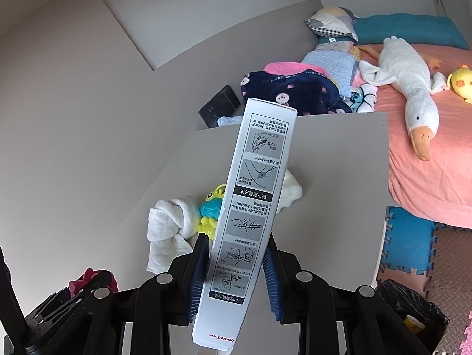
[request] Find the distance between the long white carton and the camera.
[reply] About 97 mm
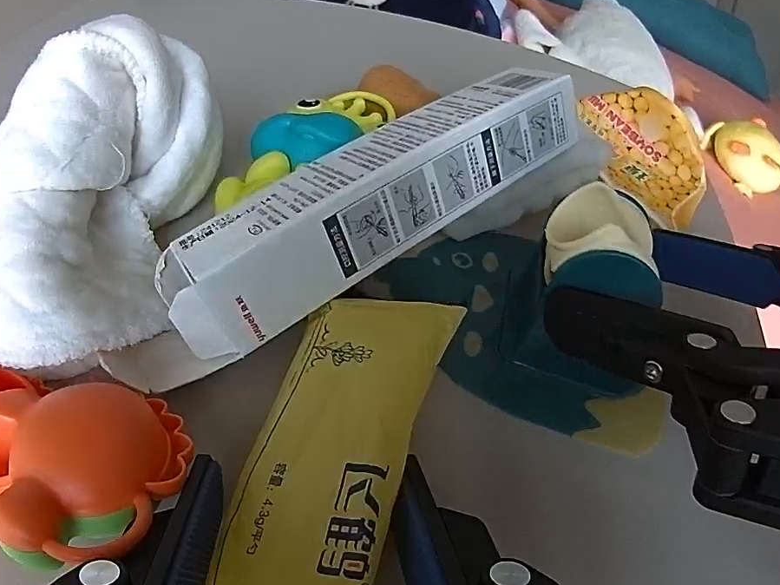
[request] Find the distance between the yellow snack bag seen at (x=660, y=167) and the camera.
[reply] About 207 mm
